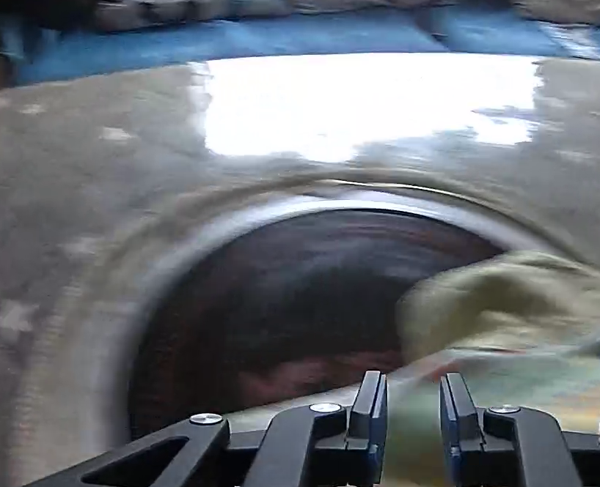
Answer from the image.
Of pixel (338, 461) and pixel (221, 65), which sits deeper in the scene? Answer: Pixel (221, 65), it's more distant.
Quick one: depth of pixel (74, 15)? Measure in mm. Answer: 1454 mm from the camera.
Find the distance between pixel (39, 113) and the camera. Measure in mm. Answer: Its depth is about 424 mm.
